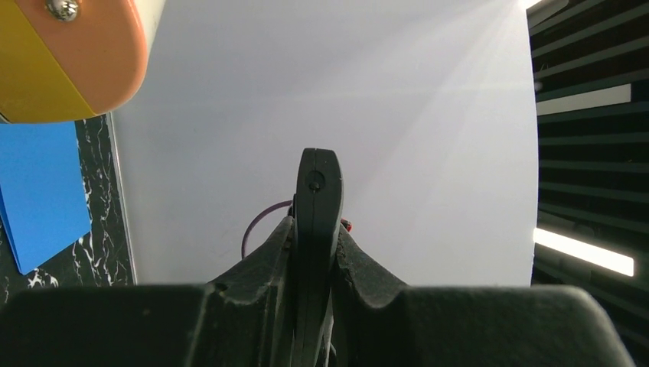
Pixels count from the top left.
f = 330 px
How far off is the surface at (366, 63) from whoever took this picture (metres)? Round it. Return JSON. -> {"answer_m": 0.75}
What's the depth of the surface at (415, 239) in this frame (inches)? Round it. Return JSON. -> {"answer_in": 31}
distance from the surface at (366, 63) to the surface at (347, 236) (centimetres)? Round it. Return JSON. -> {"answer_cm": 71}
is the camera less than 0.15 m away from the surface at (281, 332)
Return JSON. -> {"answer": true}
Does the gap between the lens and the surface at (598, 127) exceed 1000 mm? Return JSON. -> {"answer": true}
